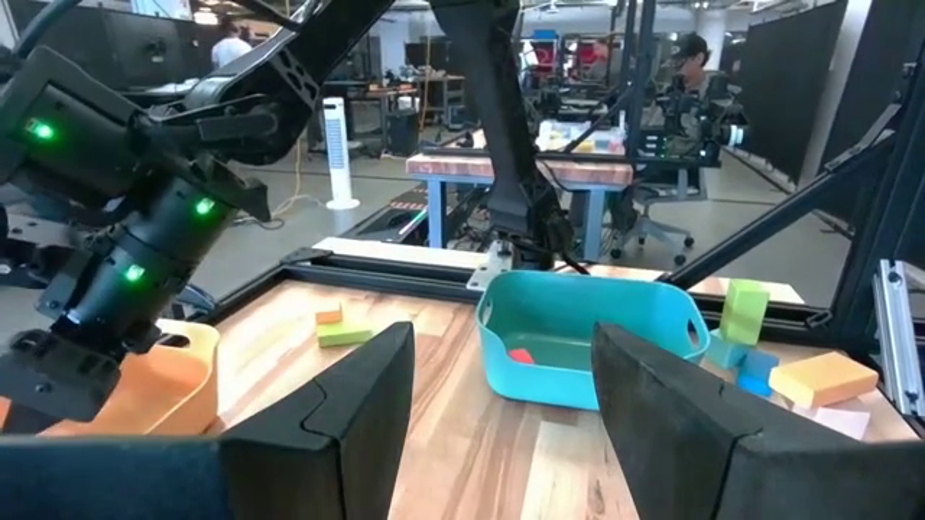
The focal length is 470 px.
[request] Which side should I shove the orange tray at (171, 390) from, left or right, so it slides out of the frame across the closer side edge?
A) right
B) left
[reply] A
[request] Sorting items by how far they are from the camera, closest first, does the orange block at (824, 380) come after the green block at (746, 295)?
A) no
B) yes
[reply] A
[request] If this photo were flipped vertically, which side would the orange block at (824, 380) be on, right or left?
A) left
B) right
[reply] B
